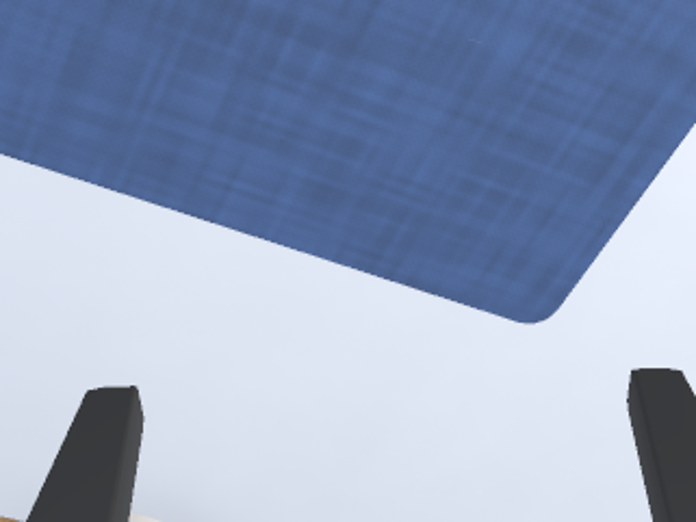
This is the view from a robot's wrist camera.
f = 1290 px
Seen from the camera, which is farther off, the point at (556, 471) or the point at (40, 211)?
the point at (556, 471)
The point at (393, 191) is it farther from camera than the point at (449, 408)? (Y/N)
N
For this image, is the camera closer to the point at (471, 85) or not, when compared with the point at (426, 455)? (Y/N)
Y
